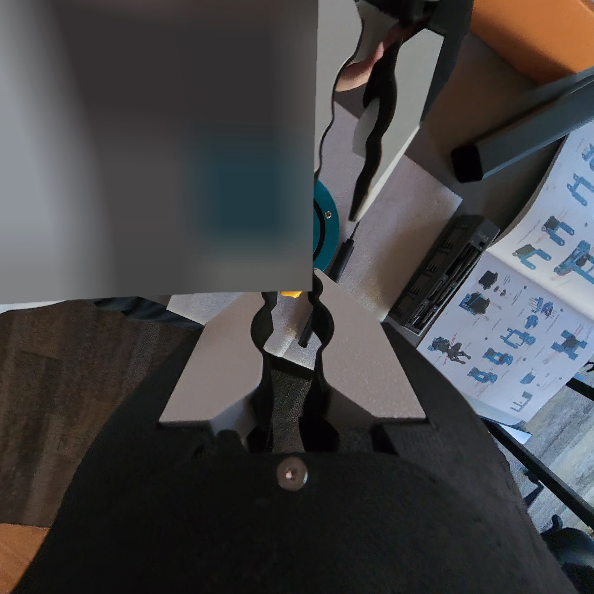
Prompt: Less than 10cm from the camera: is that where pixel (169,411) is?
Options: No | Yes
Response: Yes

Prompt: Give an estimate of the distance between pixel (577,389) and pixel (432,341).
Options: 285cm | 1122cm | 566cm | 144cm
Response: 144cm

Prompt: How far is it from pixel (68,392) over to pixel (169,411)?
Options: 284cm | 73cm | 558cm | 144cm
Response: 144cm

Prompt: Tell me the distance from the viewpoint to pixel (389,155).
Options: 10cm | 15cm
Response: 15cm

Prompt: By how much does the camera's distance to pixel (577,389) exceed its distance to pixel (432,341)?
Options: 13cm | 44cm | 82cm | 24cm
Response: 82cm

Prompt: Figure out whether pixel (68,392) or pixel (377,309) is nearer the camera.
Options: pixel (377,309) | pixel (68,392)
Response: pixel (377,309)

Prompt: Camera distance of pixel (4,484)?
Options: 316cm | 118cm | 193cm | 72cm
Response: 118cm

